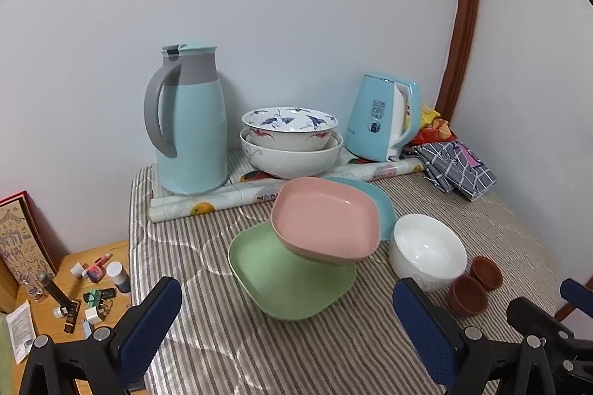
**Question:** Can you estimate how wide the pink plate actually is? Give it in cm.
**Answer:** 14.3 cm

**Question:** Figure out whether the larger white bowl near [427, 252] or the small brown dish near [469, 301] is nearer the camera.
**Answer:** The small brown dish

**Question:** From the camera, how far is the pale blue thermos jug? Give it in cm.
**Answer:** 31.8 cm

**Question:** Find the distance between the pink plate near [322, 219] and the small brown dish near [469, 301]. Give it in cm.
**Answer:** 25.3 cm

